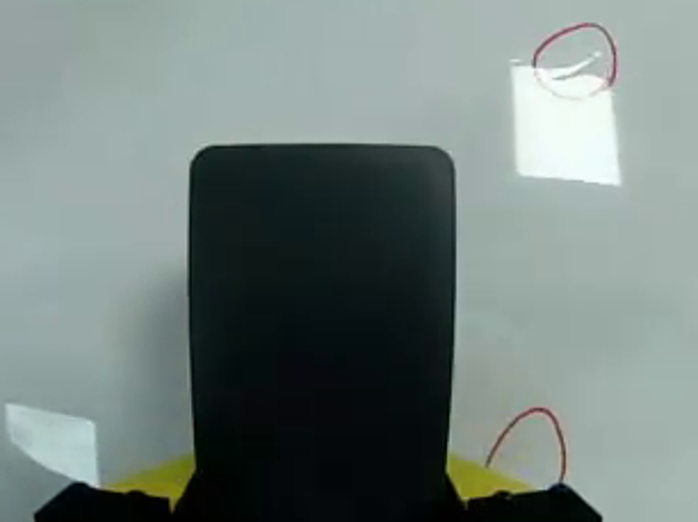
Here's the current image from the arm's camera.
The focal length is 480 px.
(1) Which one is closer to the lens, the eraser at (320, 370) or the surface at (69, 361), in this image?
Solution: The eraser at (320, 370)
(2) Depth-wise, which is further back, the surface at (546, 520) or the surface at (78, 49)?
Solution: The surface at (78, 49)
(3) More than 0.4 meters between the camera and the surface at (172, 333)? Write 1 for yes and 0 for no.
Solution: 0
